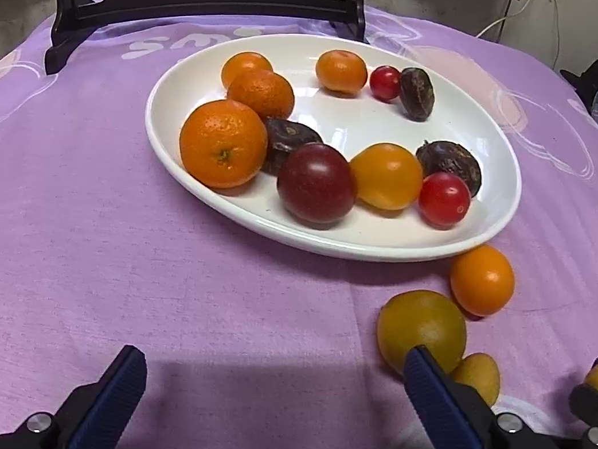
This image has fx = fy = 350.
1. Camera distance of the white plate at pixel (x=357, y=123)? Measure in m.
Approx. 0.247 m
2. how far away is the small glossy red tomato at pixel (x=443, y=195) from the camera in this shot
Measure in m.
Approx. 0.169 m
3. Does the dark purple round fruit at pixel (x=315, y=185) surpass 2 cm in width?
Yes
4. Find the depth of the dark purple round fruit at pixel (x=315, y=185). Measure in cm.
Approx. 15.7 cm
